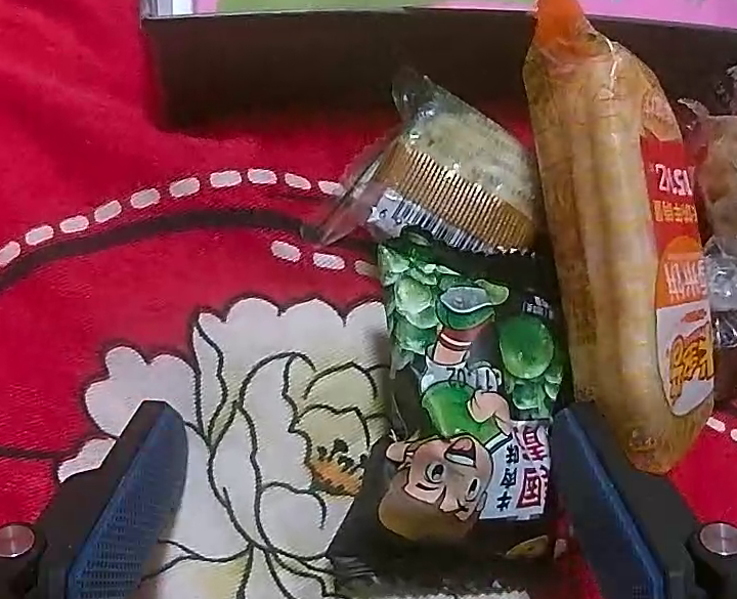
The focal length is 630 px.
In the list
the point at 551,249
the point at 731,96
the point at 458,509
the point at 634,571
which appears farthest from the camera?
the point at 731,96

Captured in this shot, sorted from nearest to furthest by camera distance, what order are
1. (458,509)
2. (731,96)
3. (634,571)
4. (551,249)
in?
1. (634,571)
2. (458,509)
3. (551,249)
4. (731,96)

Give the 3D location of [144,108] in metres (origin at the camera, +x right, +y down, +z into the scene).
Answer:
(-0.053, -0.044, 0.137)

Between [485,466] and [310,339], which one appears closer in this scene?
[485,466]

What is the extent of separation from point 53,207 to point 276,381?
6.1 cm

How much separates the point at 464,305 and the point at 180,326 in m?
0.056

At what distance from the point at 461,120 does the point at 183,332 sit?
73mm

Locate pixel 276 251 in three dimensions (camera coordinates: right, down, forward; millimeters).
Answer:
(-19, -10, 133)

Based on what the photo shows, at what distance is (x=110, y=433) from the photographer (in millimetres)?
112

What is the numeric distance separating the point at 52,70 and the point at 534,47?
11.7 cm

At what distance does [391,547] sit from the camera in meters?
0.108

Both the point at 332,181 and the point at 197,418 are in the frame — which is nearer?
the point at 197,418

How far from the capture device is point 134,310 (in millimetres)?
122

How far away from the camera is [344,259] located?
0.137m

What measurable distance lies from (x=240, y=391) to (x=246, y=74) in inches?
2.75

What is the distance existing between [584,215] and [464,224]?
0.98 inches

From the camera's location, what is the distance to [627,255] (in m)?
0.108

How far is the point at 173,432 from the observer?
10.9cm

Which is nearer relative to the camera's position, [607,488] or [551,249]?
[607,488]

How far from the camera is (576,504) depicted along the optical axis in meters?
0.100

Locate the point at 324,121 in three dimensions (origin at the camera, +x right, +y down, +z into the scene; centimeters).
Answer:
(-1.0, -4.2, 14.5)

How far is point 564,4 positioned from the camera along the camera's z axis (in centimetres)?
11.6

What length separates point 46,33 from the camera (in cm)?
14.6
